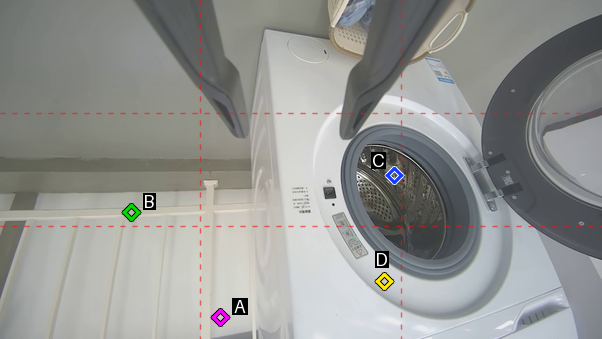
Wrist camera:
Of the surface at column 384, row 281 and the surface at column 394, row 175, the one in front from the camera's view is the surface at column 384, row 281.
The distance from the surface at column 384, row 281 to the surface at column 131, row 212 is 122.7 centimeters.
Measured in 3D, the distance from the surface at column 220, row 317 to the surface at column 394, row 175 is 103.1 centimeters.
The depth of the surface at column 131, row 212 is 111.7 centimeters.
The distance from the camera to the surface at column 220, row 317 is 105.5 centimeters.
